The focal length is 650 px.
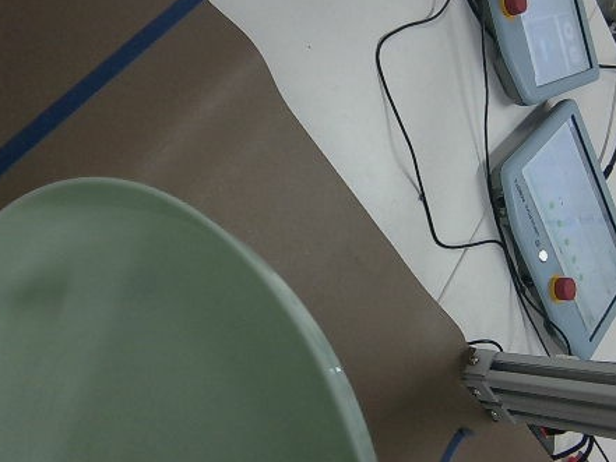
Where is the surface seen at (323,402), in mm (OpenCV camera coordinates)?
(4, 45, 172)

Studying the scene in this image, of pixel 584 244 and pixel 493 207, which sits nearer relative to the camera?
pixel 493 207

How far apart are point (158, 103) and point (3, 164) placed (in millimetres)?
95

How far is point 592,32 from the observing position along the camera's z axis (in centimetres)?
97.4

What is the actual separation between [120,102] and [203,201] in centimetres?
7.7

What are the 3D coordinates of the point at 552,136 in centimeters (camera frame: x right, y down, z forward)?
(31.3, -12.2, 81.6)

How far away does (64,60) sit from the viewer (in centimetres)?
35.8

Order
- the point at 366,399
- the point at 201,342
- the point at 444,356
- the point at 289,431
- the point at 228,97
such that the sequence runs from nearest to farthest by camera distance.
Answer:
the point at 289,431, the point at 201,342, the point at 228,97, the point at 366,399, the point at 444,356

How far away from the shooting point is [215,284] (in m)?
0.20

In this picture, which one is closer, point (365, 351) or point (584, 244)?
point (365, 351)

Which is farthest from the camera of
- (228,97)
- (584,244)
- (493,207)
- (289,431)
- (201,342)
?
(584,244)

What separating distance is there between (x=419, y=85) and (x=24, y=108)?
0.46 m

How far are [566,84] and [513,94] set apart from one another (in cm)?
9.6

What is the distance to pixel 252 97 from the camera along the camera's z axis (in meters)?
0.43

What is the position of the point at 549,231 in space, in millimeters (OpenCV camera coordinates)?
(304, 0, 806)

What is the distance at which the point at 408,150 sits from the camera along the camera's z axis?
69.0 centimetres

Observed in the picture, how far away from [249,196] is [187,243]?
0.23 metres

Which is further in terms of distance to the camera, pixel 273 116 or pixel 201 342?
pixel 273 116

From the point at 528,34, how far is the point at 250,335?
28.87 inches

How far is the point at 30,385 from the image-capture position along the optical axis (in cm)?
23.6

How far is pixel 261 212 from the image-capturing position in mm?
436

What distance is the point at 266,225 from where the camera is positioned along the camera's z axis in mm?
438

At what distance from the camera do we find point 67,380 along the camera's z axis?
0.23m
